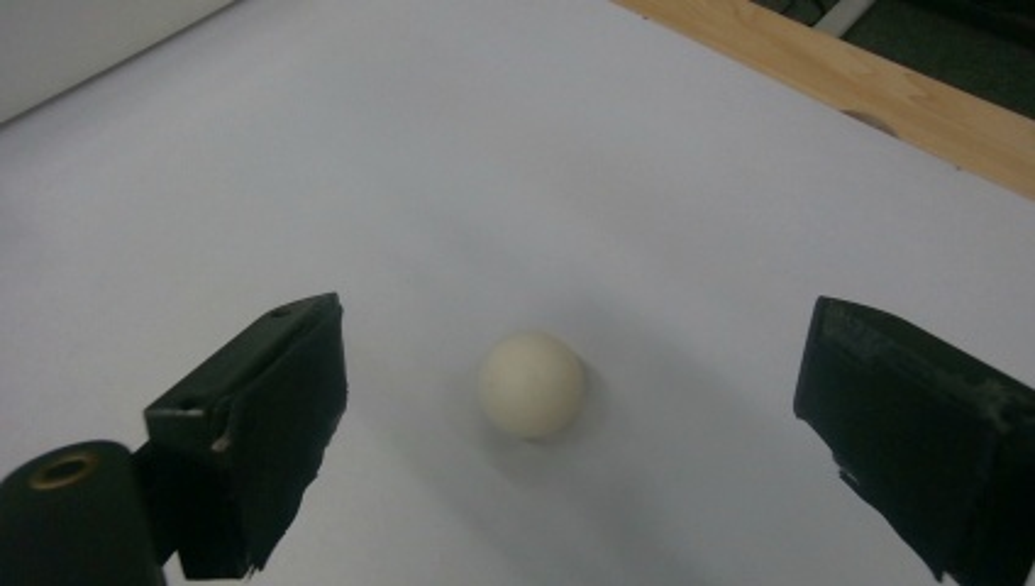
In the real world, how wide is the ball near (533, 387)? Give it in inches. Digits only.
1.6

